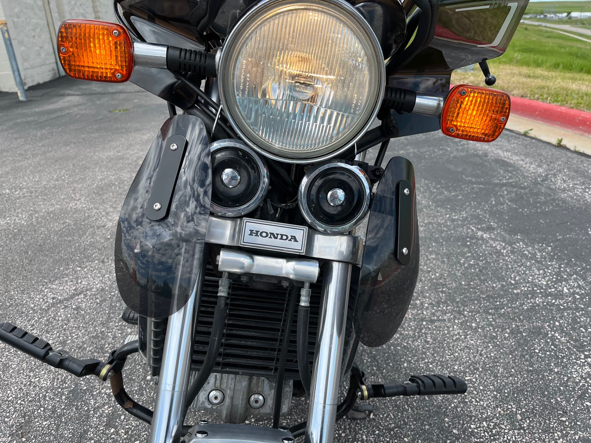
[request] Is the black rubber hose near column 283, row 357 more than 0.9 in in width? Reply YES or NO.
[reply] NO
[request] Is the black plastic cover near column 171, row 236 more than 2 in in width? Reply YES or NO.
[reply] YES
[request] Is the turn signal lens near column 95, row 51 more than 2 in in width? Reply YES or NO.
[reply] YES
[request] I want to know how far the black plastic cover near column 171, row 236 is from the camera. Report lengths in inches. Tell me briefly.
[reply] 30.0 in from the camera.
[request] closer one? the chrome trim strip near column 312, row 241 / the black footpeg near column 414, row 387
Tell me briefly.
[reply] The chrome trim strip, by the look of it.
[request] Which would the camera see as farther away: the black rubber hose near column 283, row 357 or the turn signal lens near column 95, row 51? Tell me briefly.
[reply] I think the black rubber hose.
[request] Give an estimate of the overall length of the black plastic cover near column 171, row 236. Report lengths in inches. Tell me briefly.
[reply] I'd put the black plastic cover near column 171, row 236 at 10.2 in.
